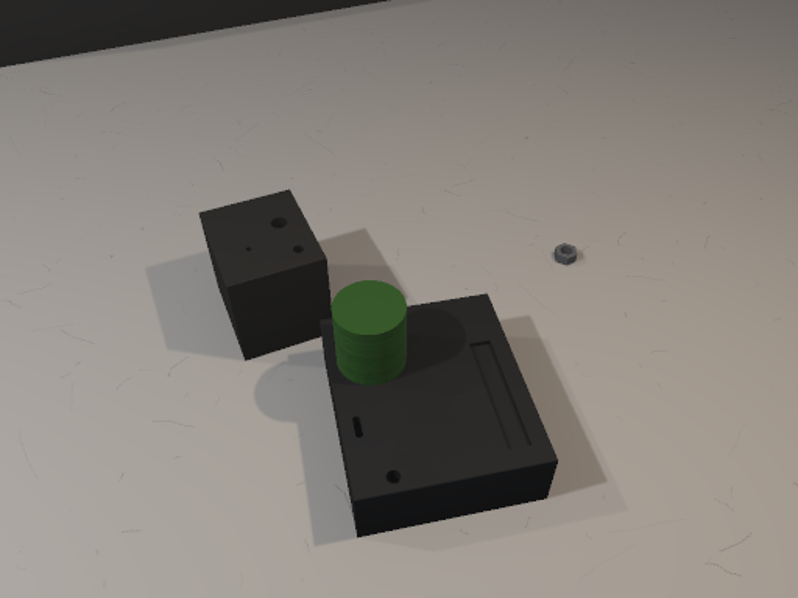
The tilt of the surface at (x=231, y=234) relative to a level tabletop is 0°.
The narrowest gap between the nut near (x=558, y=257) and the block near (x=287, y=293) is 19.0 cm.
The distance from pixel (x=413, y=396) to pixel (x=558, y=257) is 20.6 cm.
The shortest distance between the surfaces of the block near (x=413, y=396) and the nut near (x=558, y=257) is 10.2 cm.
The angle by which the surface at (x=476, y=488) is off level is 90°.
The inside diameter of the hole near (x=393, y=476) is 0.8 cm.
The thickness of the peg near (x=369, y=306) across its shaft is 4.4 cm.
